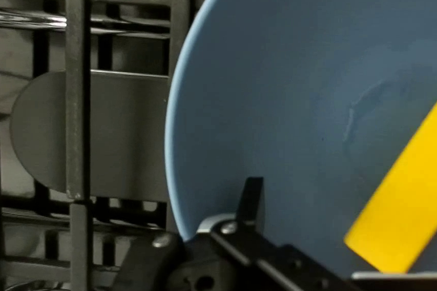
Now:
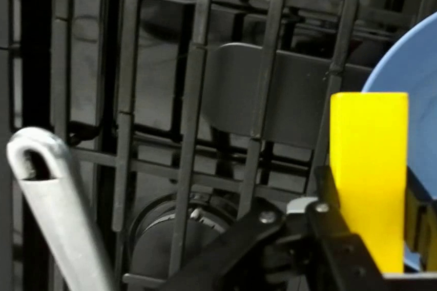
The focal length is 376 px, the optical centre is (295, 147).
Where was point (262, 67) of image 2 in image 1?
[69, 94]
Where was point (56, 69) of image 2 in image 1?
out of view
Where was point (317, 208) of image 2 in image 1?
on the gripper
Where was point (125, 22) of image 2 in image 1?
out of view
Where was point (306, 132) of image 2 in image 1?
hidden
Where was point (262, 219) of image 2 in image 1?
on the gripper
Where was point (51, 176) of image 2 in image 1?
out of view
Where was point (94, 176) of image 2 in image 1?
out of view
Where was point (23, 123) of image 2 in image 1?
out of view
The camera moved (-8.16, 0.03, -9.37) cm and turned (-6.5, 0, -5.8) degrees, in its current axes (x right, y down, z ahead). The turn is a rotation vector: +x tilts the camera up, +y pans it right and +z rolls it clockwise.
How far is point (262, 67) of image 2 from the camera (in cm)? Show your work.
Match in image 1: (69, 94)
Lens distortion: small
Corrected for the turn = (69, 94) rotated by (6.5, 0, 5.8) degrees = (72, 26)
Shift in x = 72 − 262 = -190 px
Pixels from centre = 72 − 295 = -223 px
Depth = (focal length × move right − pixels from centre × move ahead) / shift = (376 × (-8.16) − (-223) × (-9.37)) / (-190) = (-3068.16 − 2089.51) / (-190) = -5157.67 / (-190) = 27.1 cm
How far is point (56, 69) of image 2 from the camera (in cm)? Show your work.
Match in image 1: out of view, so can't triangulate
Depth by eye ≈ 31.9 cm
